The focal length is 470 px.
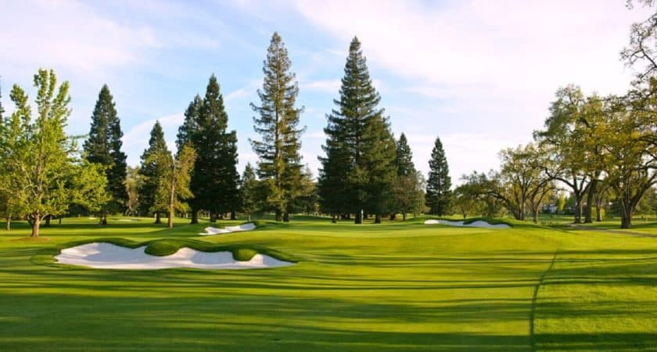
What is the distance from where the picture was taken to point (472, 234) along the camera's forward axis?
25.0 metres

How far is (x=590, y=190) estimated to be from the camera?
50.4 metres

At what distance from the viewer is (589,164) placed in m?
25.7

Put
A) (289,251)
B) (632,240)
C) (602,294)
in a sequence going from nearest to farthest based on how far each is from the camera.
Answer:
(602,294)
(289,251)
(632,240)

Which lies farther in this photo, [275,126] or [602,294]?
[275,126]

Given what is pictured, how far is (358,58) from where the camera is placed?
185ft

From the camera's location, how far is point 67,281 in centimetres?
1200

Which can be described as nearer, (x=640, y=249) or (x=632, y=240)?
(x=640, y=249)

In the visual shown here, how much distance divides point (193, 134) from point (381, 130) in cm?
2295

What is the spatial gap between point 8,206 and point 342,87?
35.9 m

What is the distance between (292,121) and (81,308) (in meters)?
46.0

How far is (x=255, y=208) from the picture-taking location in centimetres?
6159

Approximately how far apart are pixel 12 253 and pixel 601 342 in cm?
2077

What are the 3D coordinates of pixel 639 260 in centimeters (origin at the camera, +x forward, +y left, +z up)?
(1603, -1052, -285)

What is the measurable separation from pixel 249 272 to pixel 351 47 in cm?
4654

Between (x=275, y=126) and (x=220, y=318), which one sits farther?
(x=275, y=126)

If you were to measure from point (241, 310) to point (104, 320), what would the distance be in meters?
2.20

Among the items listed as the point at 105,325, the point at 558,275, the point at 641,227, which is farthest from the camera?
the point at 641,227

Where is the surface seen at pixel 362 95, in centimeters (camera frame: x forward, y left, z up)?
(5559, -399, 941)

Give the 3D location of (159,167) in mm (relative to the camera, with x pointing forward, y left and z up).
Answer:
(51062, 18168, 970)

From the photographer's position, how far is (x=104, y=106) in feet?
190

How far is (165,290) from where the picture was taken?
1085cm

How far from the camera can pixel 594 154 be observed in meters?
27.0
